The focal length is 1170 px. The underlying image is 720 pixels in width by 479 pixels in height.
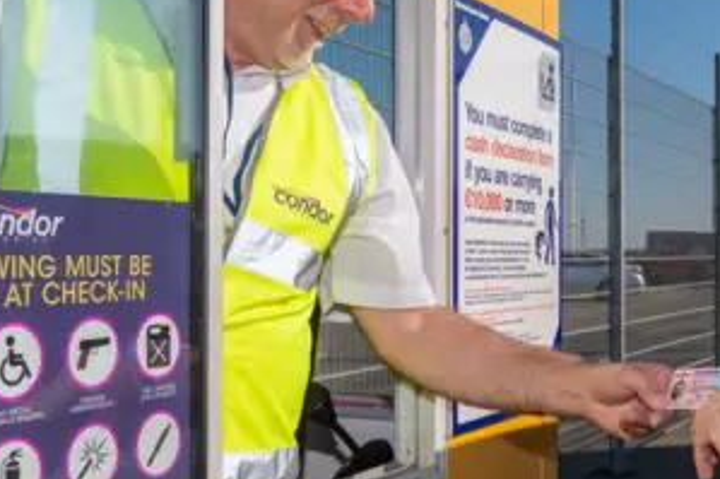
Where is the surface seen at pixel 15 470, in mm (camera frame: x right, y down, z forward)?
(-470, 317, 1658)

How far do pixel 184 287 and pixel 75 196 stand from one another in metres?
0.28

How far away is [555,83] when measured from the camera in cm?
352

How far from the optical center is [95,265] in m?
1.77

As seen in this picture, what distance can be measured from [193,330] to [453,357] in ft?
2.71

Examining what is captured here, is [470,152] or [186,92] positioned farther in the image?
[470,152]

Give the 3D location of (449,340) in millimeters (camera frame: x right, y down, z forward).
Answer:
(202, 229, 2651)

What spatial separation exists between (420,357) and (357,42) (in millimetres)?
1175

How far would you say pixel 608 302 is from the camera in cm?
759

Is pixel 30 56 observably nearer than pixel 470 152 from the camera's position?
Yes

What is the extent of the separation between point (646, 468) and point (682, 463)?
14.2 inches

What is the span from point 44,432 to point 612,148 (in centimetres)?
625

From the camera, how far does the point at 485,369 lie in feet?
8.58

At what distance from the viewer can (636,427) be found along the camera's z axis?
2.26 m

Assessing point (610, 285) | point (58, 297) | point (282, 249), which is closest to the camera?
point (58, 297)

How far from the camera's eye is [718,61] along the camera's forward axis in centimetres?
966

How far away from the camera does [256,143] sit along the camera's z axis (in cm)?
235

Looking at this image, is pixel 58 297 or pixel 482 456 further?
pixel 482 456

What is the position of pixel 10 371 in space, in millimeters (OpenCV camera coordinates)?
(-467, 178, 1627)

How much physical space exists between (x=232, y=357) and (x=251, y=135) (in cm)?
44

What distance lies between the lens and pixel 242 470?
7.53 ft

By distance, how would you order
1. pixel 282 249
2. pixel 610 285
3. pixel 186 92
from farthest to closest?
pixel 610 285 > pixel 282 249 > pixel 186 92

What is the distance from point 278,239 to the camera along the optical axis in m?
2.35
